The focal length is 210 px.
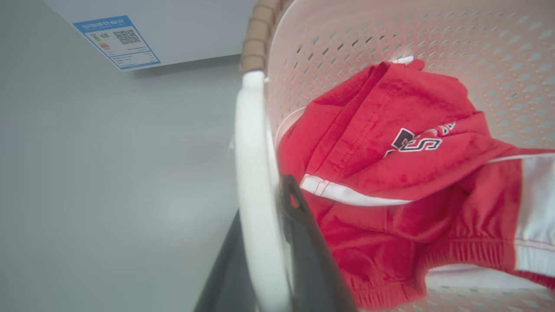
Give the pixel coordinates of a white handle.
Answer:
(253,143)

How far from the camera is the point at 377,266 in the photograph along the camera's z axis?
0.16 meters

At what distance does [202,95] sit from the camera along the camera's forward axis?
22.7 cm

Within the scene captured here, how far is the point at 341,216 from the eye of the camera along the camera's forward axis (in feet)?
0.55

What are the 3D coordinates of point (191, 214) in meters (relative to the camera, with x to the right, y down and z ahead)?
(-0.087, 0.049, 0.212)

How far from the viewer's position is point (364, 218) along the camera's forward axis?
16.5 cm

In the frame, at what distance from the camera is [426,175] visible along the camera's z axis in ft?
0.49

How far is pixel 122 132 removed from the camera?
0.21 metres

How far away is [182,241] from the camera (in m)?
0.21

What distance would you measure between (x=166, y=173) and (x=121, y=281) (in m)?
0.11

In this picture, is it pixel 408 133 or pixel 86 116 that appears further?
pixel 86 116

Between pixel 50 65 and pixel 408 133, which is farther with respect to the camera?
pixel 50 65

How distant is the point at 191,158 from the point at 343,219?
0.520 ft

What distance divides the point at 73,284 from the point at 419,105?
1.145 feet

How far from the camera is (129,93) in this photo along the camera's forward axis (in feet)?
0.71

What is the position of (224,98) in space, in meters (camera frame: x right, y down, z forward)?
(-0.058, -0.074, 0.229)

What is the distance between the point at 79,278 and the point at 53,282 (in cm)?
2.6
